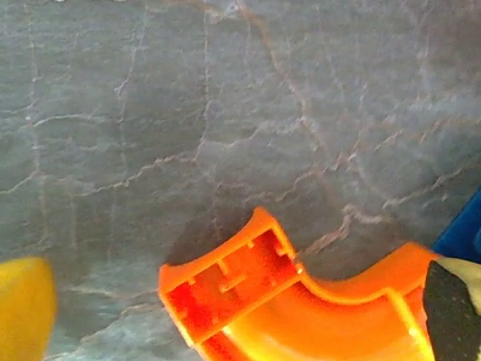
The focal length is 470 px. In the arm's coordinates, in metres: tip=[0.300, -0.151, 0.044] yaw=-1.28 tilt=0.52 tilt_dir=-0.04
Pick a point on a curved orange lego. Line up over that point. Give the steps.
Curved orange lego: at (300, 320)
Going straight down, the gripper lands at: (221, 261)
Error right in the picture ≈ 0.020 m
Error up in the picture ≈ -0.016 m
Picture right, in the arm's axes = (cos(yaw), sin(yaw)) = (cos(-1.28), sin(-1.28)) = (0.287, -0.958)
Picture up, in the arm's axes = (-sin(yaw), cos(yaw)) = (0.958, 0.287)
Move = error right × picture right + error up × picture up = 0.020 × (0.287, -0.958) + (-0.016) × (0.958, 0.287) = (-0.010, -0.024) m
Goal = tip + move = (0.300, -0.151) + (-0.010, -0.024) = (0.290, -0.175) m
Length of the move = √((-0.010)² + (-0.024)²) = 0.026 m
Lined up already (within 0.02 m)? 0.026 ≥ 0.02, so no
